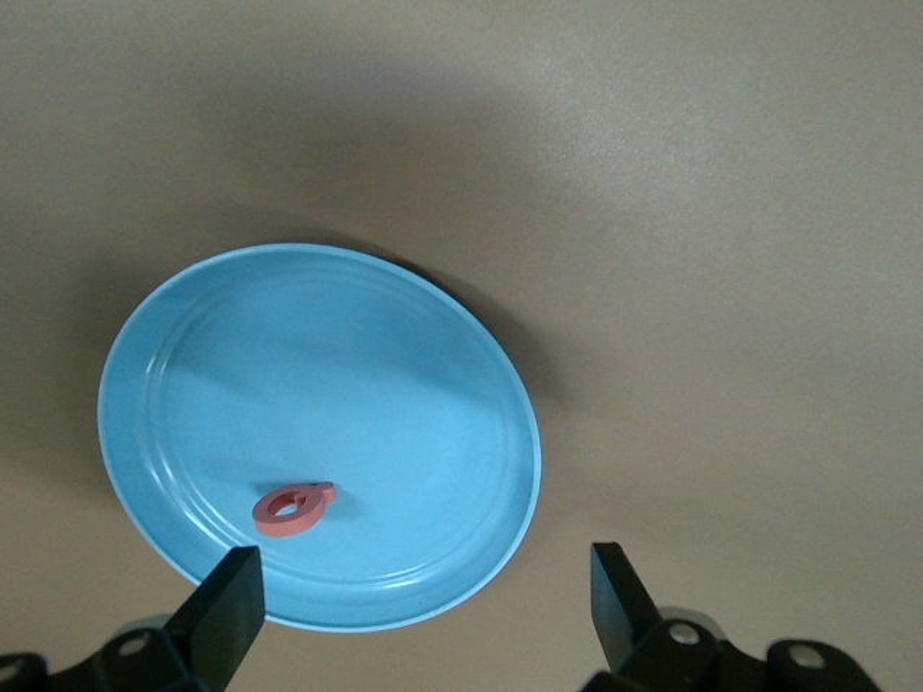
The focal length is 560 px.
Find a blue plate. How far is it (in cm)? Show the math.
Position in the image: (280, 366)
Edges: (119, 337), (523, 535)
Size in pixels = sqrt((523 - 119)^2 + (535 - 337)^2) = 450 px
Real size ≈ 19.2 cm
Depth = focal length * real size / size in pixels = 560 * 19.2 / 450 = 23.9 cm
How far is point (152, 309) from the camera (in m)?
0.225
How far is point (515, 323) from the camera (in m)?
0.242
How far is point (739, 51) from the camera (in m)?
0.201
